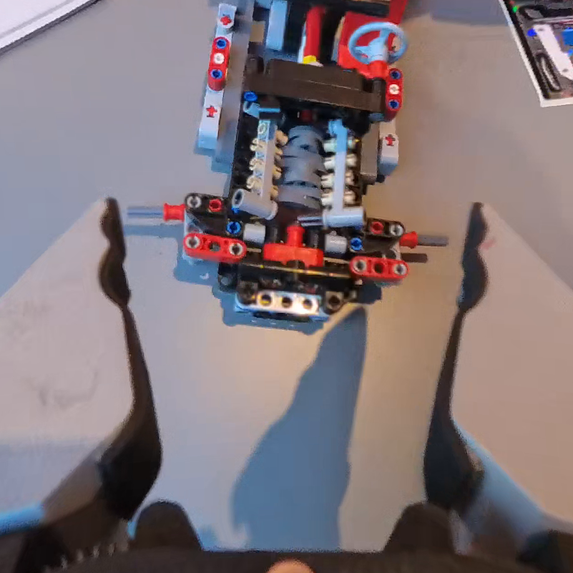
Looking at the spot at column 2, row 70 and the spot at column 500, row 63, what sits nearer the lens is the spot at column 2, row 70.
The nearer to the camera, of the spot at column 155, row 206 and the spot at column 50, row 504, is the spot at column 50, row 504.
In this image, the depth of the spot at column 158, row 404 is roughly 20 cm.
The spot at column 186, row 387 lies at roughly 20 cm from the camera.
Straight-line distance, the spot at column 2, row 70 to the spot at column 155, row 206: 9 cm.
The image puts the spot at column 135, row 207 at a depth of 20 cm.
